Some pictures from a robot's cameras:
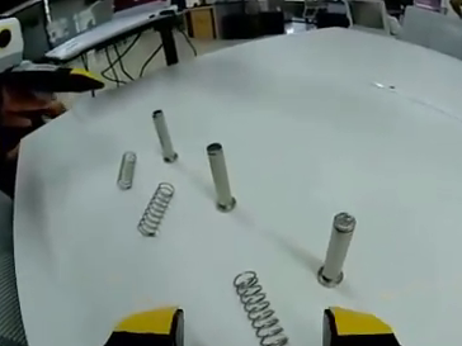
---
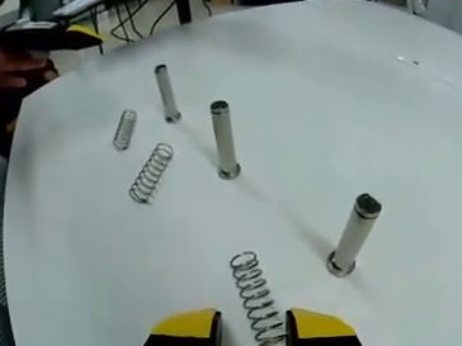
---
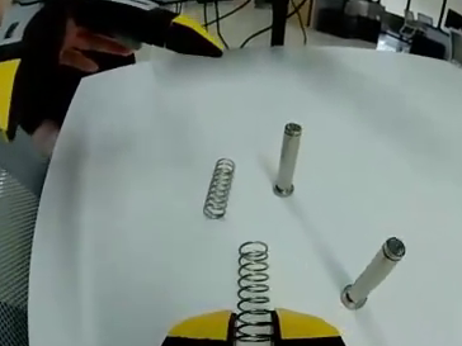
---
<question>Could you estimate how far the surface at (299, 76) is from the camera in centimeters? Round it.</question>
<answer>40 centimetres</answer>
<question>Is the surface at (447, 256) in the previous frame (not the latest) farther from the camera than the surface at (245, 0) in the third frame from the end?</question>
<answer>No</answer>
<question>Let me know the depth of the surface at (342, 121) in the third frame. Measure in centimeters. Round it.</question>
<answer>30 centimetres</answer>
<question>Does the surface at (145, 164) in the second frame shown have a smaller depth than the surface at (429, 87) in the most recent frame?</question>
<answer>Yes</answer>
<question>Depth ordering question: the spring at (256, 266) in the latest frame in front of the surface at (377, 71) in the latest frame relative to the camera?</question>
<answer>Yes</answer>
